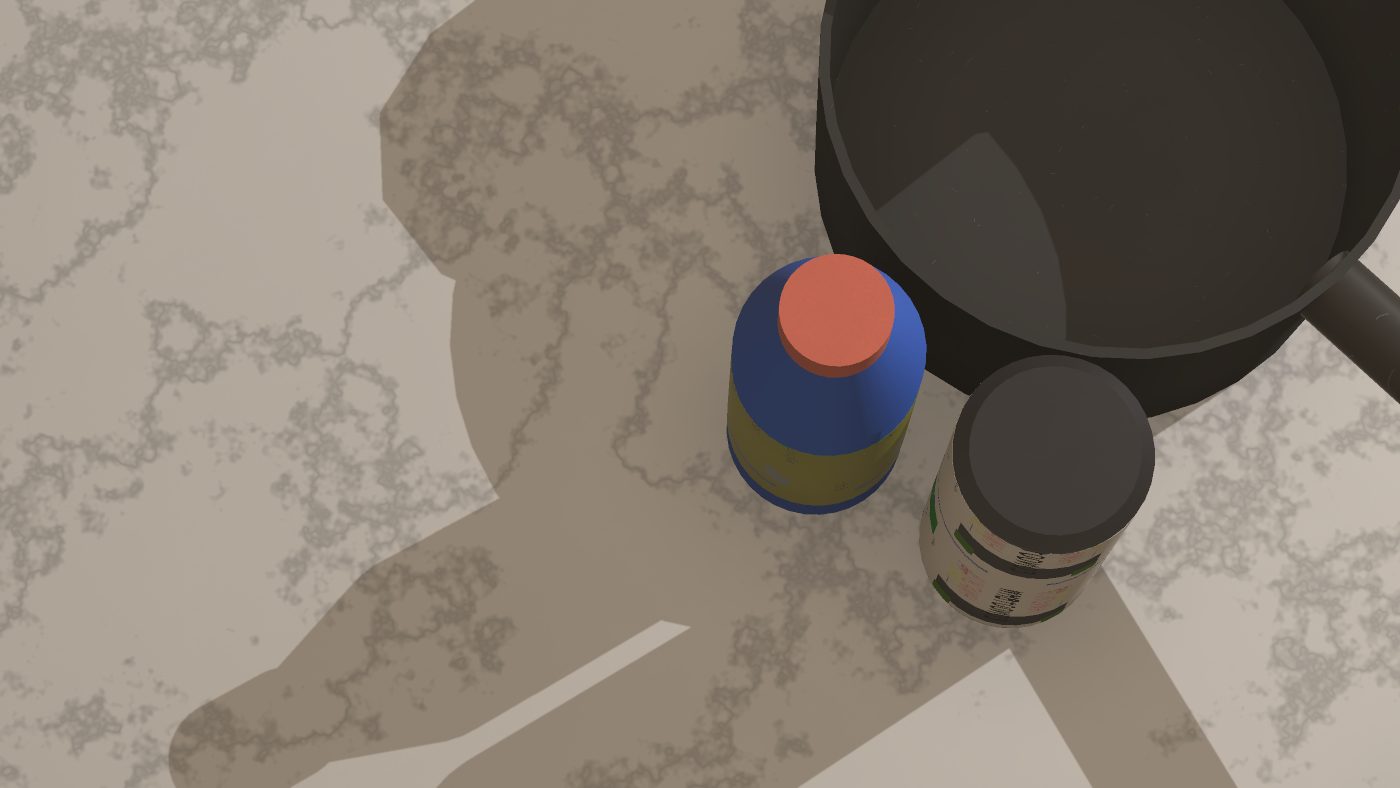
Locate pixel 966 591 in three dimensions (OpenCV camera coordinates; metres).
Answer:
(0.076, 0.056, 0.995)

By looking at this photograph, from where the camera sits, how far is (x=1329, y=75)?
106.6 centimetres

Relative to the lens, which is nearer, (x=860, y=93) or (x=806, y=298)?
(x=806, y=298)

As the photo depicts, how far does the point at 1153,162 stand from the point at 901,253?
0.13 metres

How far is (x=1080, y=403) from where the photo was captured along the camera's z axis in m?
0.91

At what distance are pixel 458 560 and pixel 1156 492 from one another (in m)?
0.21

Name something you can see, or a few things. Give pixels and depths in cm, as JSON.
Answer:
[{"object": "can", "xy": [1035, 489], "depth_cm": 90.5}]

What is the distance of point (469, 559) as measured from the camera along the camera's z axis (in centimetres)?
103.6

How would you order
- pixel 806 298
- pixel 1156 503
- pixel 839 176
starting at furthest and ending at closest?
1. pixel 1156 503
2. pixel 839 176
3. pixel 806 298

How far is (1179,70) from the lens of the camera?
3.500ft

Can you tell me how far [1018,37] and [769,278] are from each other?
16.3 centimetres

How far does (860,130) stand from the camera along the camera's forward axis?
1.06m

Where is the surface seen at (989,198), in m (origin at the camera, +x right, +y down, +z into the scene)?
(0.088, -0.059, 1.057)

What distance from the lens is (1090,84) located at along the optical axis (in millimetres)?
1066

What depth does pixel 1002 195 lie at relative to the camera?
1.06 m

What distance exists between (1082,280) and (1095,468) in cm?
15.5

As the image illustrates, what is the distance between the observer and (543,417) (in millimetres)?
1046
